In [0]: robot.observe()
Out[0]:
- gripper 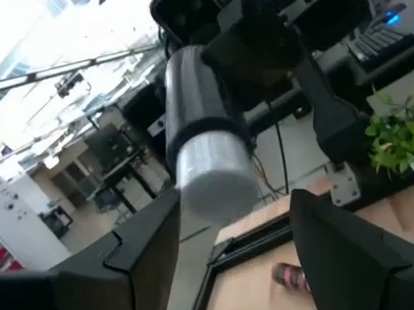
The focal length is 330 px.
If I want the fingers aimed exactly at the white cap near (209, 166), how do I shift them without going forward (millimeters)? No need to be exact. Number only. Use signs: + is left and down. [9, -14]
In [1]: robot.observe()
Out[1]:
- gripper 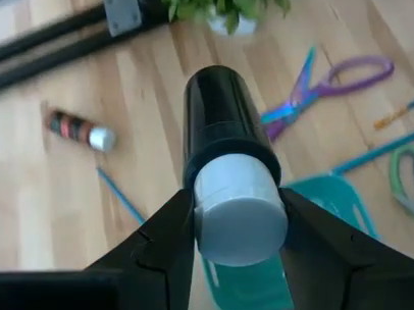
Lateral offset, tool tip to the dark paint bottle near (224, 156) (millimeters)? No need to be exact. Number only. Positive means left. 4
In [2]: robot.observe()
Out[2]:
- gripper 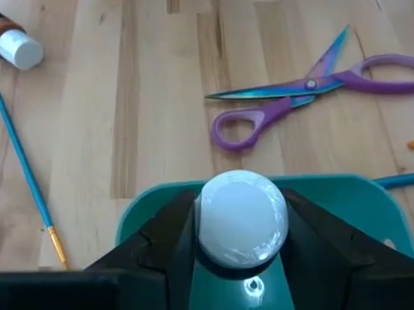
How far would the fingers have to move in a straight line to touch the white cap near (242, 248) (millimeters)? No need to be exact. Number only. 25
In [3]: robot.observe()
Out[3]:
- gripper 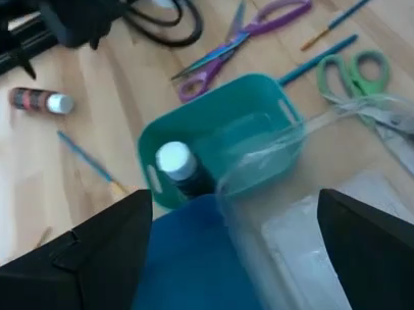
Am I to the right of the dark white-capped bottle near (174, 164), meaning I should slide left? yes
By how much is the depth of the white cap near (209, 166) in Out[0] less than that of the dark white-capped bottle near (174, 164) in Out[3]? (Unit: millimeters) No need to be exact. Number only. 161
